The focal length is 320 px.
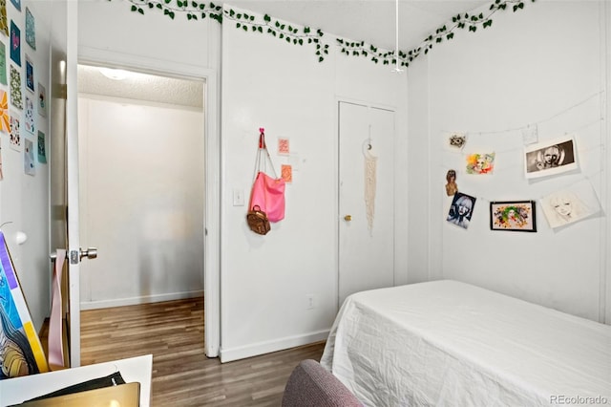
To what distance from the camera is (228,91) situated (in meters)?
2.34

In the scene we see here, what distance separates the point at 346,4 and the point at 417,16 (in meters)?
0.60

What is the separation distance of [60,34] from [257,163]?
1.40 metres

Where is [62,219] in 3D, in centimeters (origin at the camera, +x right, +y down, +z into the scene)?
(-151, 10, 196)

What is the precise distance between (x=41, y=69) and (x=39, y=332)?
1397 millimetres

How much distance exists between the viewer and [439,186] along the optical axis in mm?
2678

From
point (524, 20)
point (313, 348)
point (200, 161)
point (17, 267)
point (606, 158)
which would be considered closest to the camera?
point (17, 267)

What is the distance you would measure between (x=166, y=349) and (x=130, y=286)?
4.75ft

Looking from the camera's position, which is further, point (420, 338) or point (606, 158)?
point (606, 158)

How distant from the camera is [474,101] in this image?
7.84 ft

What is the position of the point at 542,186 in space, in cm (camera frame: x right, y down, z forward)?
(146, -10, 195)

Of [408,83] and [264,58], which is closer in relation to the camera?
[264,58]

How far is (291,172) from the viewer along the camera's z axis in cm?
256

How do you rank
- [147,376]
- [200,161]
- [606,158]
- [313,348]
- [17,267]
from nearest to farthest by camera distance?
1. [147,376]
2. [17,267]
3. [606,158]
4. [313,348]
5. [200,161]

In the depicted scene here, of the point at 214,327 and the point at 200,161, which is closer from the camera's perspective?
the point at 214,327

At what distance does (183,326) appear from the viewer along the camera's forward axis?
3.01 m

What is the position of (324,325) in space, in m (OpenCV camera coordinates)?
(0.16, 1.04, 2.71)

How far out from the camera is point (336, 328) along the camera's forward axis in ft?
6.43

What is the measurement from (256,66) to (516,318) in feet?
7.68

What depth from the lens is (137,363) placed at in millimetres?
1034

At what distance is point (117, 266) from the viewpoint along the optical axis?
3.60m

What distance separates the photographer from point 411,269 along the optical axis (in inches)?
118

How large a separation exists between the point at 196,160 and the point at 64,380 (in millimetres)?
3315
